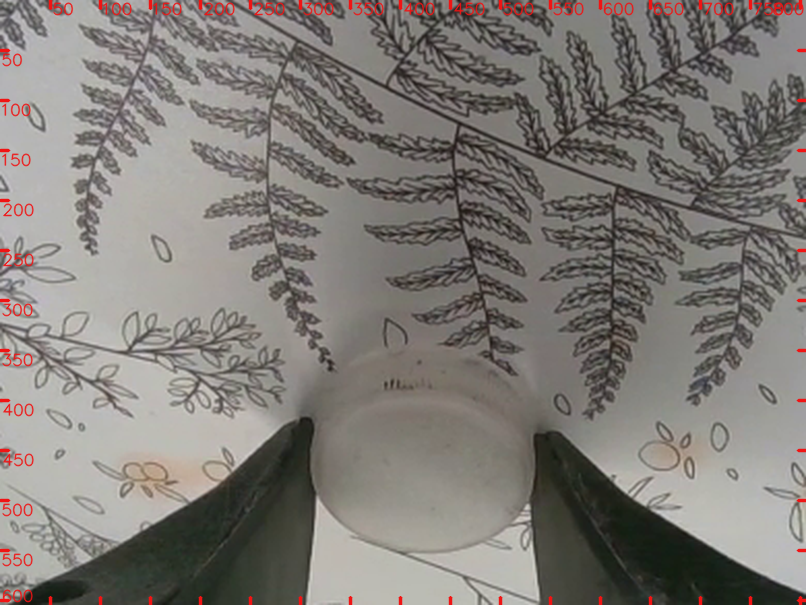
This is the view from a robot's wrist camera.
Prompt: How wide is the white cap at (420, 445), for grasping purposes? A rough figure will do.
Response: around 4 cm

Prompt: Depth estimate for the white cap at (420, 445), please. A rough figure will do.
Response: around 13 cm

